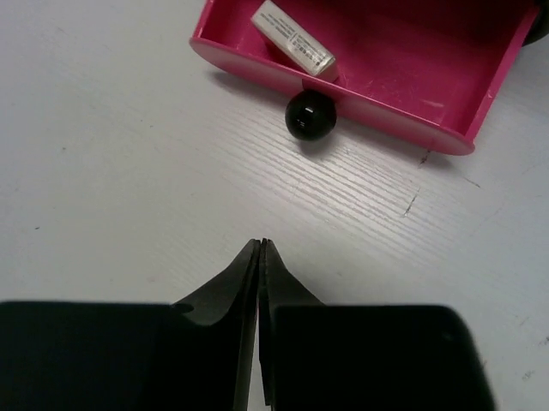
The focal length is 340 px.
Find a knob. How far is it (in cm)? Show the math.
Location: (310, 114)
Edge pixels: (285, 115), (336, 115)
Size in the image = 336 − 285 = 51 px
Physical size ≈ 2.9 cm
Distance from the camera = focal length × physical size / size in the image = 340 × 2.9 / 51 = 19.3 cm
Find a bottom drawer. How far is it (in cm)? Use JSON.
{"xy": [403, 116], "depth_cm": 16.5}
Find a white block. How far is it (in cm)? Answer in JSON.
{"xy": [292, 38], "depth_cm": 18.9}
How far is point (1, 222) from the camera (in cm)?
27.1
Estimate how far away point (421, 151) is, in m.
0.210
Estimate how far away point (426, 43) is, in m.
0.203
